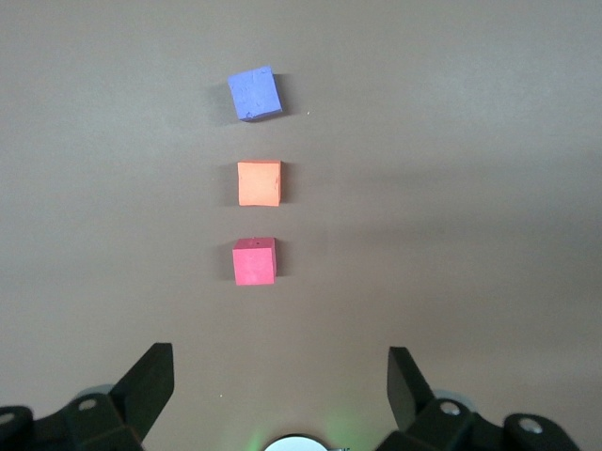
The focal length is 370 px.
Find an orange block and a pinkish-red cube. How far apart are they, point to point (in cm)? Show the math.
Orange block: at (258, 174), depth ≈ 53.3 cm
Pinkish-red cube: at (254, 254), depth ≈ 55.7 cm
Difference across the image ≈ 11.9 cm
Depth difference = 55.7 − 53.3 = 2.4 cm
Distance = √(difference across the image² + depth difference²) = √(11.9² + 2.4²) = 12.1 cm
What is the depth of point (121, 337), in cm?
65.1
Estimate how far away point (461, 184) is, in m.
0.597
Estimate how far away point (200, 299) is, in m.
0.636
